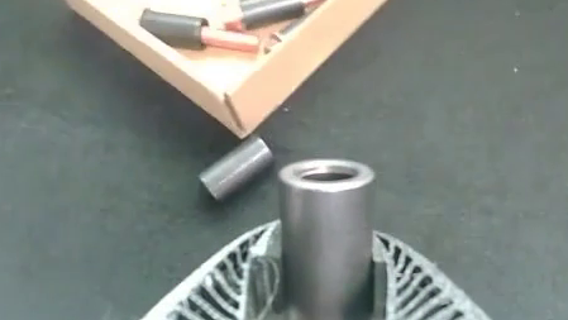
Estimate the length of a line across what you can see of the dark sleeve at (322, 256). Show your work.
Actual size ~ 1.8 cm
Edge pixels: (282, 256), (372, 256)
Size in pixels = 372 - 282 = 90 px
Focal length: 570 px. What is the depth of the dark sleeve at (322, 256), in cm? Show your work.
Depth = focal length * actual size / size in pixels = 570 * 1.8 / 90 = 11.4 cm
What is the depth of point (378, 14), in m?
0.346
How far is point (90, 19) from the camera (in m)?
0.346
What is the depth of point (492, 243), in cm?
26.8
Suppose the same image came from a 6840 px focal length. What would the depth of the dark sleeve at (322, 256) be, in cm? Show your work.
Depth = focal length * actual size / size in pixels = 6840 * 1.8 / 90 = 136.8 cm
